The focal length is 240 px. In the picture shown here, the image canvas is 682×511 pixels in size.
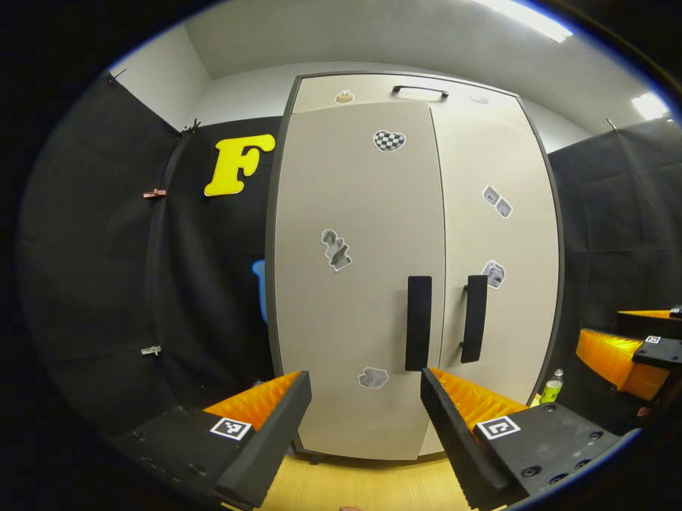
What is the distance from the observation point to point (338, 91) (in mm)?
381

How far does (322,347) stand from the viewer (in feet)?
1.10

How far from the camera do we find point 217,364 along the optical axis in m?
0.81

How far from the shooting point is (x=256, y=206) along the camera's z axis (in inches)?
34.40

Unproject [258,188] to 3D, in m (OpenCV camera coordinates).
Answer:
(-0.335, -0.304, 0.880)

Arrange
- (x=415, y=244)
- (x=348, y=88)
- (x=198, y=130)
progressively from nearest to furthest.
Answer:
(x=415, y=244), (x=348, y=88), (x=198, y=130)

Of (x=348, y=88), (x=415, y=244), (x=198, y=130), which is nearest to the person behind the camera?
(x=415, y=244)

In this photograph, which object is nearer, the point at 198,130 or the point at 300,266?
the point at 300,266

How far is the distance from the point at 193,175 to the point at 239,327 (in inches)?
30.05

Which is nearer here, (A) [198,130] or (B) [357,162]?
(B) [357,162]

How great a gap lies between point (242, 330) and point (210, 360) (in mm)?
247

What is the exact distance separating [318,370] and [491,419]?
1.040 ft

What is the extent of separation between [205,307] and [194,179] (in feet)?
2.02

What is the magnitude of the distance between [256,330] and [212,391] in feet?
1.50

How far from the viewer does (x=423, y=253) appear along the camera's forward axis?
0.32m

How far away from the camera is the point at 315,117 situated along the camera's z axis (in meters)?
0.37

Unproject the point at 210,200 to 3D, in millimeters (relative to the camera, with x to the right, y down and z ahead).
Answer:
(-550, -260, 854)

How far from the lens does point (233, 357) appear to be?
2.719 ft

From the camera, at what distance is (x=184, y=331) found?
0.79m

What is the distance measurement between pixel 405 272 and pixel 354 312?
0.323 feet

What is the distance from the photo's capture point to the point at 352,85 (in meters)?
0.38

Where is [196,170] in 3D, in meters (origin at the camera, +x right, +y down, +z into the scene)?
(-0.659, -0.428, 0.850)

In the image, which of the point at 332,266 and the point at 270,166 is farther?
the point at 270,166
